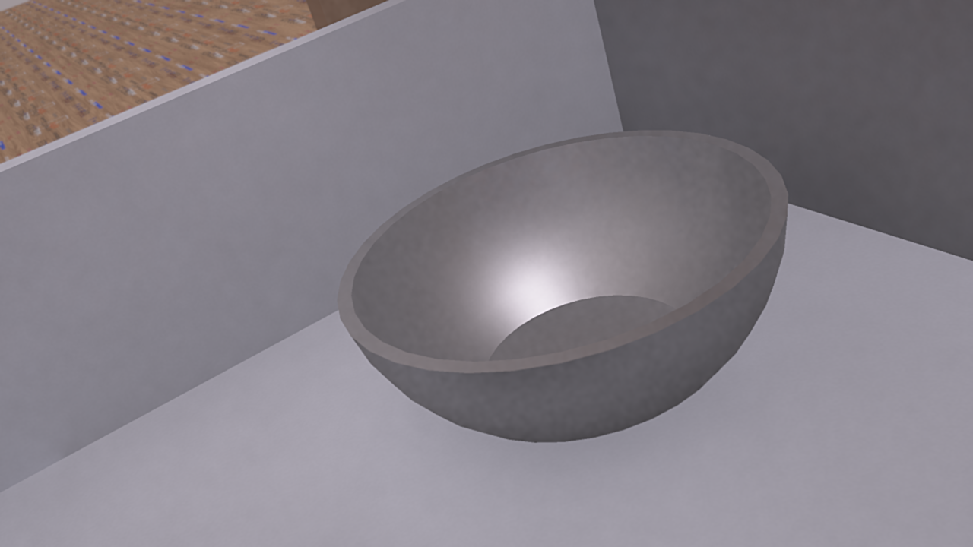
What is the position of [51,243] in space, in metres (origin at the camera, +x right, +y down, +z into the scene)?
(-0.102, -0.007, 0.214)

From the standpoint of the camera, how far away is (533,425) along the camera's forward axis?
15.8 cm

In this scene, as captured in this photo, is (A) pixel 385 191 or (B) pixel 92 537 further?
(A) pixel 385 191

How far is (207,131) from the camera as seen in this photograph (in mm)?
224

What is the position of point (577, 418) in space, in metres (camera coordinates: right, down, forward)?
(0.015, 0.025, 0.155)

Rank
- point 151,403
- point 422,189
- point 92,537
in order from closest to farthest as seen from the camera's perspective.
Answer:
point 92,537 → point 151,403 → point 422,189

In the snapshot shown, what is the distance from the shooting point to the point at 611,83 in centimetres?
28.0

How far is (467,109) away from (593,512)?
0.131 metres

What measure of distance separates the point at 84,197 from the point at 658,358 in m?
0.143

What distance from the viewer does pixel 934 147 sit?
19.0 centimetres

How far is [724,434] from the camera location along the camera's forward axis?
17.2 cm

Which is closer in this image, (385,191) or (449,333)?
(449,333)

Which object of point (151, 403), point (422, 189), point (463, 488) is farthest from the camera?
point (422, 189)

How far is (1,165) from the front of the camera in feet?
0.689

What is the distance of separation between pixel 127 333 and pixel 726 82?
0.539 feet

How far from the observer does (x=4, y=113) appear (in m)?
1.842

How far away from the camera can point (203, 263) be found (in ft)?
0.767

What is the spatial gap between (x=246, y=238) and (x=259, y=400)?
0.042 meters

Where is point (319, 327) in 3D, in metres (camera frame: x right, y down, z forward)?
(-0.046, 0.015, 0.252)

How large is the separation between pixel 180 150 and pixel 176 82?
1.521 m

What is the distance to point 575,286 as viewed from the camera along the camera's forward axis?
0.220 meters

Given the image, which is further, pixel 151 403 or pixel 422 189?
pixel 422 189

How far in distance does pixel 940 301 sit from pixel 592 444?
3.04 inches
